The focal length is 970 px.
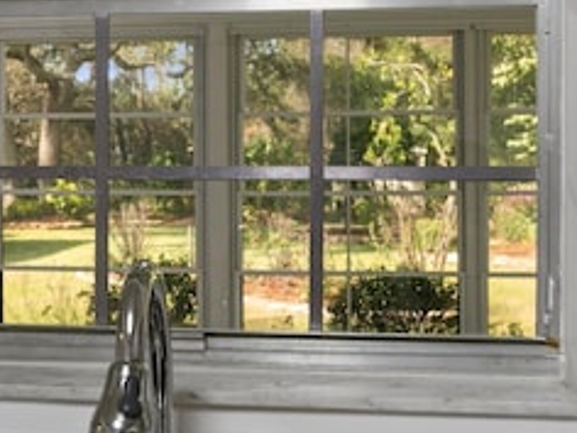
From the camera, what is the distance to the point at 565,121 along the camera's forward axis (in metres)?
1.28

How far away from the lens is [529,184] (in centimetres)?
143

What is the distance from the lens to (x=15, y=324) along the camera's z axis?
1481mm

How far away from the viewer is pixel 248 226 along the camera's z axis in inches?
61.8

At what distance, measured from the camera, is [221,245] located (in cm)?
158

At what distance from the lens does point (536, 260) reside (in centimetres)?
138

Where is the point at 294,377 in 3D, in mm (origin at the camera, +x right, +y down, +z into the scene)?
(7, 218, 1331)

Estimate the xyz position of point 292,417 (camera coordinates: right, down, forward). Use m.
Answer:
(0.00, 0.25, 1.24)

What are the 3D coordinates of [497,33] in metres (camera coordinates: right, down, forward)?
(0.31, -0.27, 1.44)

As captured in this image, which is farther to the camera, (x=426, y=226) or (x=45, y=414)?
(x=426, y=226)

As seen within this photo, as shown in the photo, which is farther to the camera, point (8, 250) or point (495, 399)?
point (8, 250)

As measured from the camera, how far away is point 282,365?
139 cm

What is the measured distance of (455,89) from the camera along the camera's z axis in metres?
1.50

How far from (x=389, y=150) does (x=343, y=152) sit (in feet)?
0.24

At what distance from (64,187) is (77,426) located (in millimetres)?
425

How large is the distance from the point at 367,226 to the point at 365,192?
57 millimetres

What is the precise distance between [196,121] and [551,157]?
56cm

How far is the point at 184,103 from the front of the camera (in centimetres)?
156

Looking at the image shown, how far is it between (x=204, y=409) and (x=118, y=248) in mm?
445

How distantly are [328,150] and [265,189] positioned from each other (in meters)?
0.13

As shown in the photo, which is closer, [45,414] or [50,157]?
[45,414]
